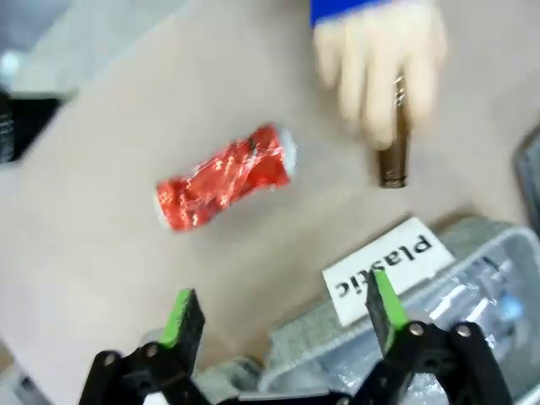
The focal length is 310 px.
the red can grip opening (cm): 4.4
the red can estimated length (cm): 13.0
